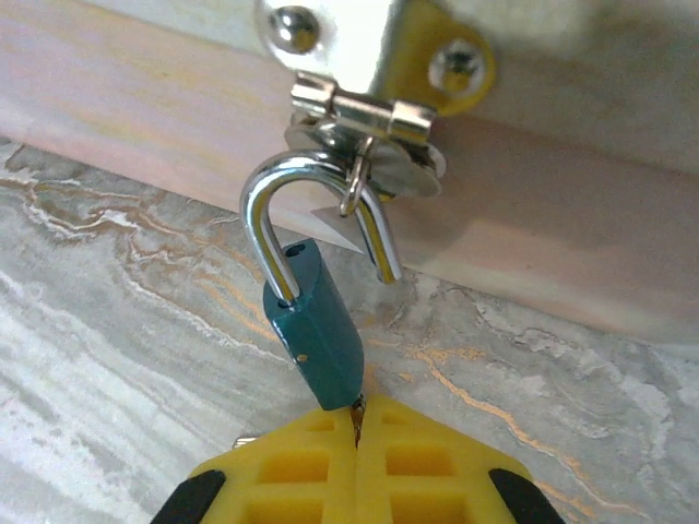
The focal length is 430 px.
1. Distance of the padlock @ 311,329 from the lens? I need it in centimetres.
approximately 7.3 cm
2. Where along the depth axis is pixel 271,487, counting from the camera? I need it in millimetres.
approximately 60 mm
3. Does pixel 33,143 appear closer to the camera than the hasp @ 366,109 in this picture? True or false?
false
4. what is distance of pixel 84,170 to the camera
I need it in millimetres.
approximately 119 mm
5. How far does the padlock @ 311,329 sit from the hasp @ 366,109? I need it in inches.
approximately 1.5 in
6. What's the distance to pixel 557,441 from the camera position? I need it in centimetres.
approximately 10.0 cm
